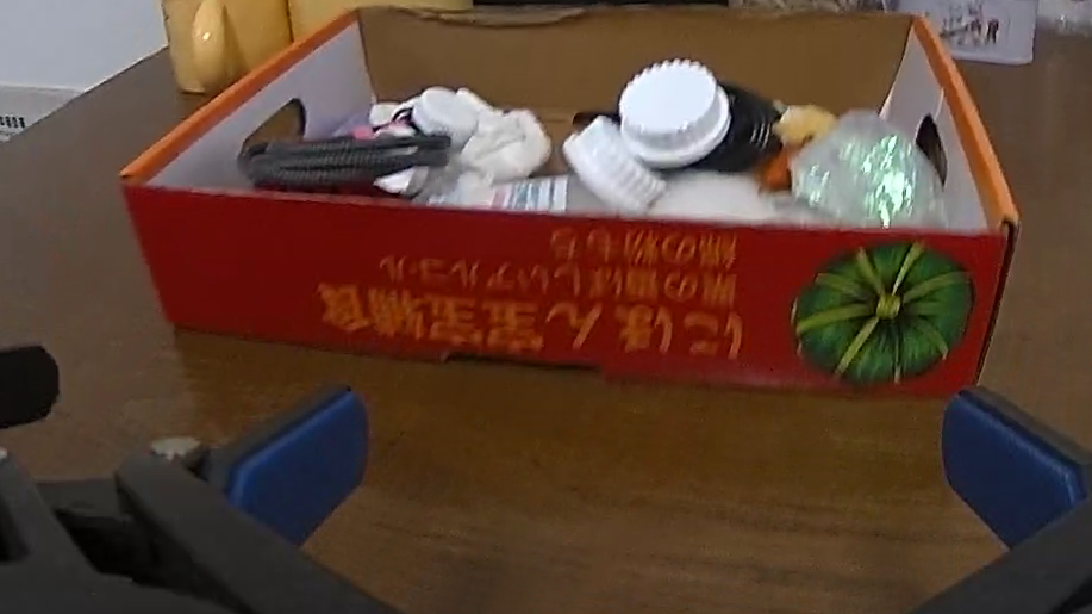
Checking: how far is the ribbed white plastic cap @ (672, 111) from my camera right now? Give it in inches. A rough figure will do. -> 13in, roughly.
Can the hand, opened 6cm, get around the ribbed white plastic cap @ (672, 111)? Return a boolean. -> true
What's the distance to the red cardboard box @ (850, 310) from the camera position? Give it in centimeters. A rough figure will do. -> I'd say 28cm.
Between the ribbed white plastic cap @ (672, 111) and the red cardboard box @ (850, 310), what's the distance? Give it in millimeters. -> About 99mm.
